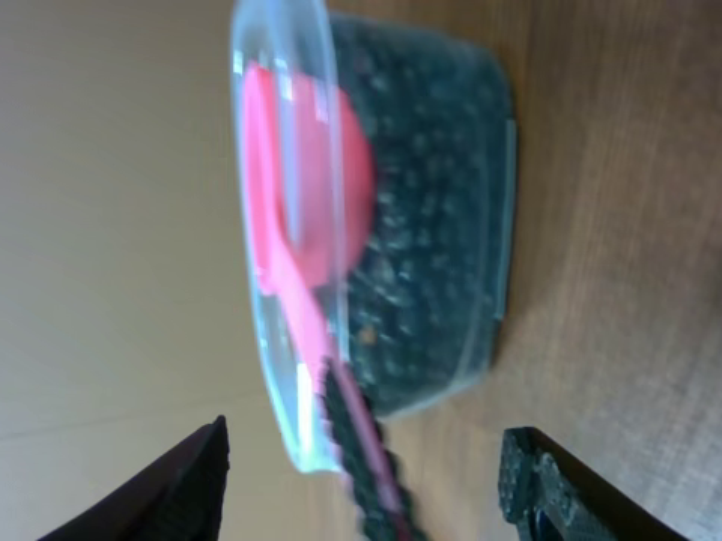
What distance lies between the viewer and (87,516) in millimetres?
61

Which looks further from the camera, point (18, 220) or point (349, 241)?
point (18, 220)

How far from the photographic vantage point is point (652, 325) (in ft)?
0.374

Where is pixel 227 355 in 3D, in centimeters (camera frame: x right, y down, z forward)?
(-15.2, 9.8, 56.5)

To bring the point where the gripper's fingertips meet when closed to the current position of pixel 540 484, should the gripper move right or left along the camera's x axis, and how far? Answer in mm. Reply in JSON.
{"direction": "right", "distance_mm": 28}

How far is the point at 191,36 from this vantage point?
18.08 inches

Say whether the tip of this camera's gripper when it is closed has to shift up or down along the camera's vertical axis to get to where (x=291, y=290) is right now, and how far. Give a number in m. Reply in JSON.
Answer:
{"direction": "up", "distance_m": 0.029}

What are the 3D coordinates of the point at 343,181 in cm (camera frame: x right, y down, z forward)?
(-0.4, -2.2, 11.8)

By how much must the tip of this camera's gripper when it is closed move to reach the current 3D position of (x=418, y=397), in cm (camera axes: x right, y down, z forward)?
(1.8, 0.9, 7.2)

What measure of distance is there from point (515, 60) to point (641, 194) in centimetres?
6.4

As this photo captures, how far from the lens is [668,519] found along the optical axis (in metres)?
0.115

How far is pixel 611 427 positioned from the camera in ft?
0.426

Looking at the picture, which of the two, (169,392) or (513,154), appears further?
(169,392)

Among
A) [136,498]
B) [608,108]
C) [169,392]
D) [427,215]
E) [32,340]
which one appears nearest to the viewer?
[136,498]

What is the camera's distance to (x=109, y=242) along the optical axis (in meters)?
0.488

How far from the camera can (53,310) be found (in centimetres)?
48.9

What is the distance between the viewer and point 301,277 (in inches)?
4.74

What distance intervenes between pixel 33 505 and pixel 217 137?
450 millimetres

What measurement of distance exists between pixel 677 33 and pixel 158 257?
494 mm

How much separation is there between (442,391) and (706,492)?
8.3cm

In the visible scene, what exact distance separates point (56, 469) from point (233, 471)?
193mm

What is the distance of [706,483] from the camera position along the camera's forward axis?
0.343ft

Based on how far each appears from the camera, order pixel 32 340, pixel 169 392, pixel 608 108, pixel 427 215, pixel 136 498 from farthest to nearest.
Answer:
pixel 169 392
pixel 32 340
pixel 427 215
pixel 608 108
pixel 136 498

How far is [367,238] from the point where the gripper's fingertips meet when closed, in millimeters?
63

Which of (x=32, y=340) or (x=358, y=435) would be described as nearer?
(x=358, y=435)

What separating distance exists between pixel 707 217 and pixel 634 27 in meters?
0.047

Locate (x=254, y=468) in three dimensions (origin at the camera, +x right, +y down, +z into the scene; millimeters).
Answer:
(-134, 251, 620)
